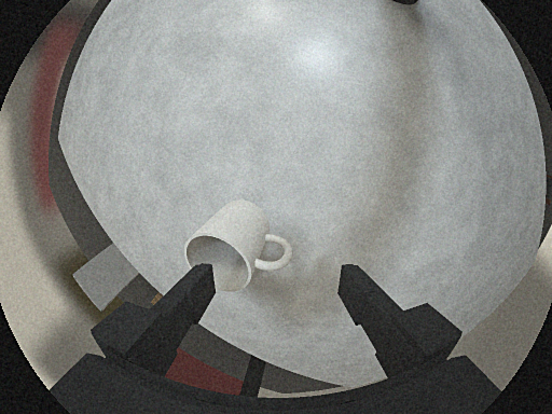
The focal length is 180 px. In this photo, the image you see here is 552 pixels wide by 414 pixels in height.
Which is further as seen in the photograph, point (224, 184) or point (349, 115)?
point (224, 184)

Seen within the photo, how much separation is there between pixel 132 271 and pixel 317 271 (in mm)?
1340

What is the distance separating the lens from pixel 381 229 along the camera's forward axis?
227 mm

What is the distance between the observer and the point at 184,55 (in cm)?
17.5

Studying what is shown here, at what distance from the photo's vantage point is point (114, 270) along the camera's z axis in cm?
84.7

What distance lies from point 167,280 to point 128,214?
0.589 feet

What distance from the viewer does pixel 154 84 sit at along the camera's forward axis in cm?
19.6

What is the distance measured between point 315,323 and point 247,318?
0.150 metres

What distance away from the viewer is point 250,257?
6.71 inches

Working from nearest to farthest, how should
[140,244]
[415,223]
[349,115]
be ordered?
[349,115] < [415,223] < [140,244]

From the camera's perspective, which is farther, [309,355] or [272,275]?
[309,355]

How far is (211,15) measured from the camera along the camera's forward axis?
0.477 feet

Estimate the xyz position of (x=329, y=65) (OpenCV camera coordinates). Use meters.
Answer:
(0.063, -0.167, 0.162)

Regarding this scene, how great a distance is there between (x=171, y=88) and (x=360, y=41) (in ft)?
0.873

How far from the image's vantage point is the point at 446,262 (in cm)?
22.5

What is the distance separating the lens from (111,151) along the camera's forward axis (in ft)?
0.832

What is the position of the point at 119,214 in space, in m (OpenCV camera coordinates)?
(-0.362, 0.016, 0.310)

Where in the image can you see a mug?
[242,234]
